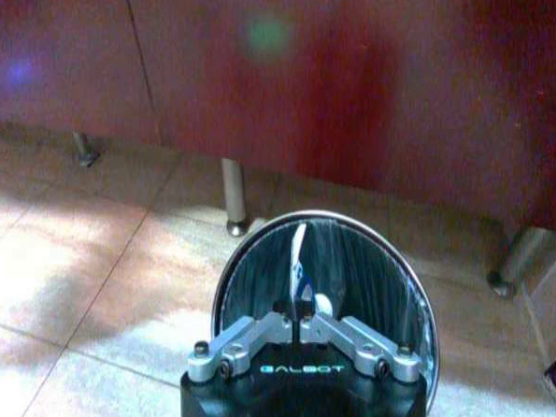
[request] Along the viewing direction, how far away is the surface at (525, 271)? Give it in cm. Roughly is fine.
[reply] 60
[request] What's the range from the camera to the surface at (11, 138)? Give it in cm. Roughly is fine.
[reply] 103
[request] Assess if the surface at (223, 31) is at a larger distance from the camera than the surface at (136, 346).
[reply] Nope.
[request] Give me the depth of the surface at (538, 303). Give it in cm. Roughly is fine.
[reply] 60
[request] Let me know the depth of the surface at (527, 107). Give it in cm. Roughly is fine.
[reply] 41
